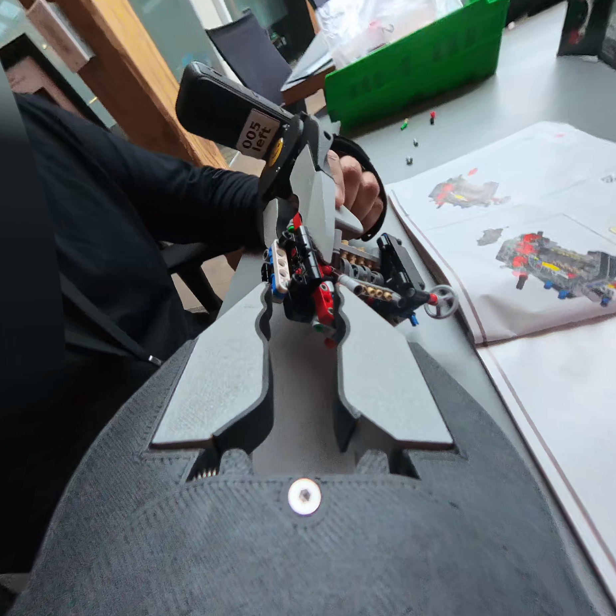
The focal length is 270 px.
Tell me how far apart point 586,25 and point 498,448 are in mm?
596

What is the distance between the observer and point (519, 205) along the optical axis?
25.9 centimetres

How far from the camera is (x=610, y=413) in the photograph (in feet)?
0.480

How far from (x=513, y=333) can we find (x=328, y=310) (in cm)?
13.8

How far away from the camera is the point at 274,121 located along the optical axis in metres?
0.239

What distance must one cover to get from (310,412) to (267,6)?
726.5 centimetres

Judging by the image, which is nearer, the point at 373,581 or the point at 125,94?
the point at 373,581

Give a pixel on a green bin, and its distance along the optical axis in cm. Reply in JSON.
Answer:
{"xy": [416, 72], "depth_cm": 47.1}

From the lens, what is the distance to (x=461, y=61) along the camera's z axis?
45.3cm

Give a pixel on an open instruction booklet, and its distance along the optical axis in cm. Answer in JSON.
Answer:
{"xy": [537, 234], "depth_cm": 22.3}

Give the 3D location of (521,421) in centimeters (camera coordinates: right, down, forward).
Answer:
(12.5, 6.7, 15.9)

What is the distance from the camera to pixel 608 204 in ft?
0.723

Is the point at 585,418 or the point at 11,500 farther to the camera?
the point at 11,500

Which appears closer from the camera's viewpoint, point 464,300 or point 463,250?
point 464,300

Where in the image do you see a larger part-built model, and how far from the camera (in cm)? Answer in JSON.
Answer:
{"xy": [381, 279], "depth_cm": 17.9}

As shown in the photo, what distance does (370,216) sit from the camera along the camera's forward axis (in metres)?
0.255

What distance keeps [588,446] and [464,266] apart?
0.132 meters

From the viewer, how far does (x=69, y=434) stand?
0.846 ft

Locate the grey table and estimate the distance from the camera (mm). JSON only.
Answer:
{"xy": [502, 106], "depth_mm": 387}

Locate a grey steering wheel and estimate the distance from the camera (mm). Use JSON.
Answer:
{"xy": [440, 302], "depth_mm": 175}

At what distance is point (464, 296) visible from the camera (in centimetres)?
20.1

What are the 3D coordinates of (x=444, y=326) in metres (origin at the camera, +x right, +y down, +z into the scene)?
(0.110, 0.015, 0.219)
